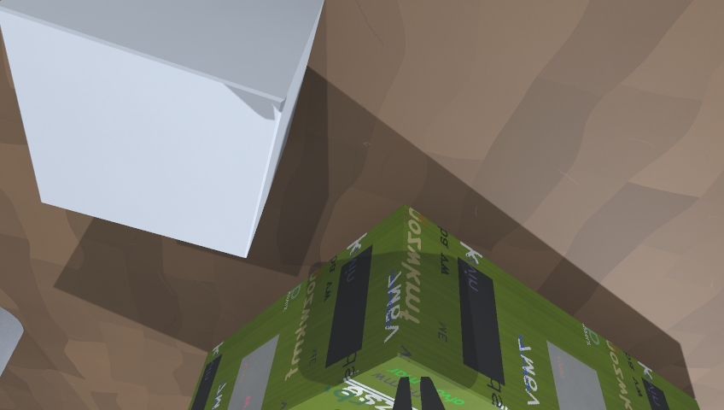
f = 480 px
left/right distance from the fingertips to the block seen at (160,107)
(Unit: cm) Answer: 5.6 cm left
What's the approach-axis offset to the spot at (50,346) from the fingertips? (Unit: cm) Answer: roughly 13.0 cm
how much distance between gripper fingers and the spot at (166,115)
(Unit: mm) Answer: roughly 81 mm
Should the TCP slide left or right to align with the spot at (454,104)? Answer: right
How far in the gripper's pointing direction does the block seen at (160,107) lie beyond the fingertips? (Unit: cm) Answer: roughly 3.7 cm
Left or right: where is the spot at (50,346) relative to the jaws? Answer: left
